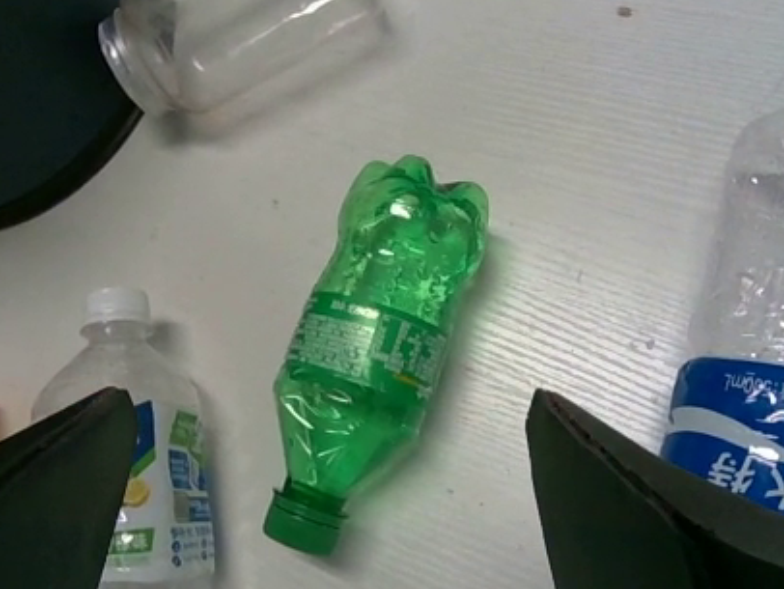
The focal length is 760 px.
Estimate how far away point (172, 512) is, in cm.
30.0
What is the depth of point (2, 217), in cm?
42.1
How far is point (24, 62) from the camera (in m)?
0.352
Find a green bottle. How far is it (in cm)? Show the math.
Position in the image: (364, 364)
Opposite edges: (293, 547), (434, 177)
Span in pixels = √((434 - 293)² + (547 - 177)²) = 396 px
Real span ≈ 15.4 cm
Distance = focal length × real span / span in pixels = 760 × 15.4 / 396 = 29.6 cm
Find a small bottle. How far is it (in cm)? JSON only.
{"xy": [775, 406], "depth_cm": 23.1}
